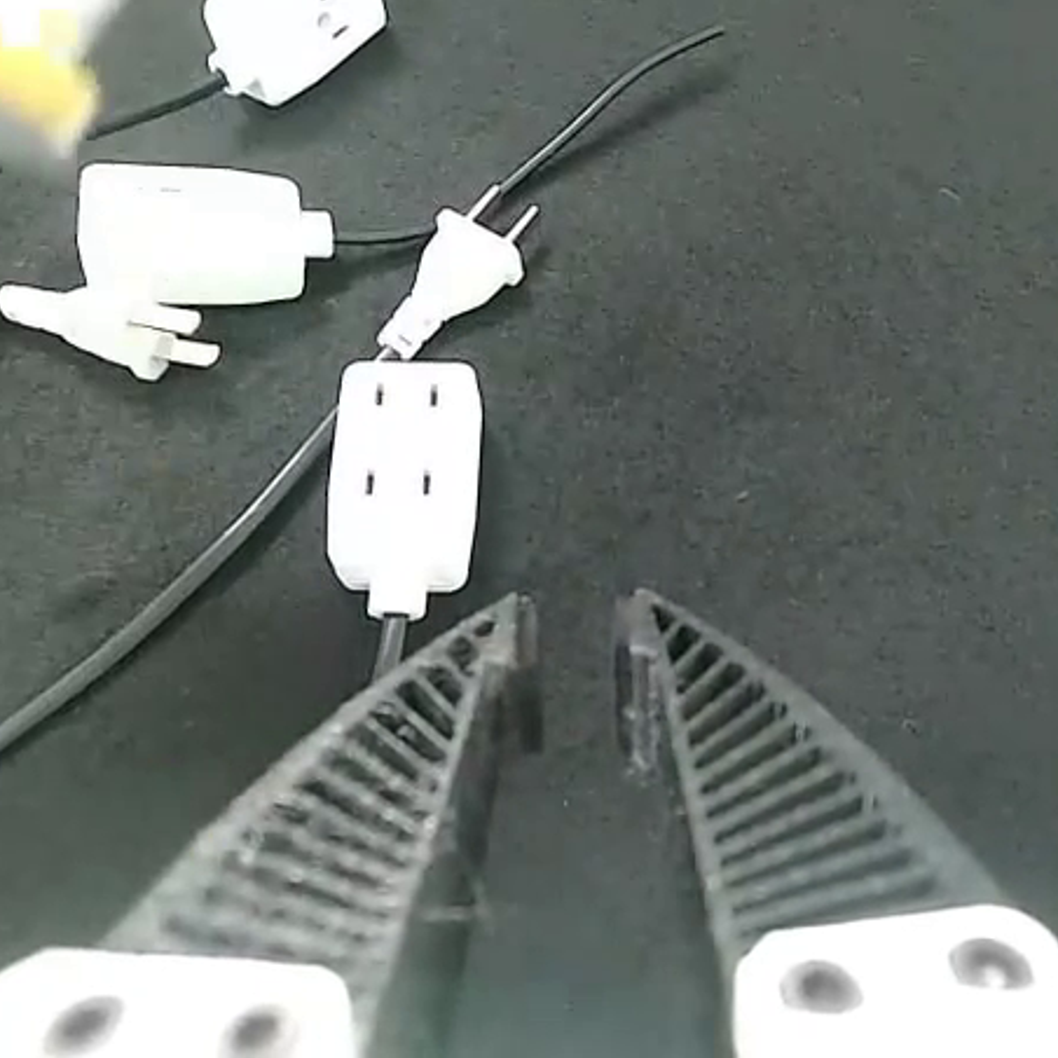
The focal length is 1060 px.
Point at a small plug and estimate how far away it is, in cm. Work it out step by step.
Location: (136, 333)
Opposite edges: (100, 358), (115, 294)
Size in the image = √((115 − 100)² + (358 − 294)²) = 66 px
True size ≈ 1.5 cm
Depth = focal length × true size / size in the image = 1060 × 1.5 / 66 = 24.1 cm
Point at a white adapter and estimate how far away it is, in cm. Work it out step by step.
Location: (401, 490)
Opposite edges: (397, 613), (410, 363)
Size in the image = √((410 − 397)² + (613 − 363)²) = 250 px
True size ≈ 5.5 cm
Depth = focal length × true size / size in the image = 1060 × 5.5 / 250 = 23.3 cm
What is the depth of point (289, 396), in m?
0.254
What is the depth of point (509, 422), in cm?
25.3
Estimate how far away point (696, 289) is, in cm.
27.5
